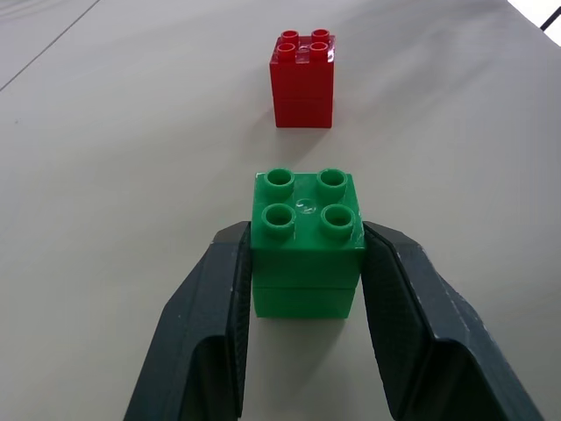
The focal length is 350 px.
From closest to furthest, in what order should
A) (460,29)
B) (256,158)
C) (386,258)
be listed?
(386,258) < (256,158) < (460,29)

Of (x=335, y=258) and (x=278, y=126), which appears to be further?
(x=278, y=126)

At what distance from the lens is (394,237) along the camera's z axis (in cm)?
8.5

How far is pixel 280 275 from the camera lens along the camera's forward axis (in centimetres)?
9.9

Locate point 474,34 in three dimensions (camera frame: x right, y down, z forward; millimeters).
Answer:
(149, -136, 262)

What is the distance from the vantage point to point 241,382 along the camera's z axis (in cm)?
7.2

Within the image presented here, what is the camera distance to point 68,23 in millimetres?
379

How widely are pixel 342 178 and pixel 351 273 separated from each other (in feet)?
0.091

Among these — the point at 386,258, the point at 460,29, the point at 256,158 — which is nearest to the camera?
the point at 386,258

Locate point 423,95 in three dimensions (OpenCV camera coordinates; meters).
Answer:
(0.089, -0.072, 0.212)

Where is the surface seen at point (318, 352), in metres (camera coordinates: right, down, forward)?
(0.011, 0.041, 0.101)

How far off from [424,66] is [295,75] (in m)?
0.109

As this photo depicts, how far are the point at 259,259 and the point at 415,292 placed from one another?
0.042 meters

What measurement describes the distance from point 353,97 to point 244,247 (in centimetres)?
16.8

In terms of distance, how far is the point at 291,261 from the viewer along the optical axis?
0.306 feet

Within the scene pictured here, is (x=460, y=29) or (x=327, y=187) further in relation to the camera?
(x=460, y=29)

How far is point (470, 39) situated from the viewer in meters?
0.257

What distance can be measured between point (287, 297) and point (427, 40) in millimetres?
246

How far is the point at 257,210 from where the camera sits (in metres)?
0.099

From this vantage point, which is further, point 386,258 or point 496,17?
point 496,17

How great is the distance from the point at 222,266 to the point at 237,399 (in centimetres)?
2.7

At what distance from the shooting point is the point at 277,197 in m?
0.100

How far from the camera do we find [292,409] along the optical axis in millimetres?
92
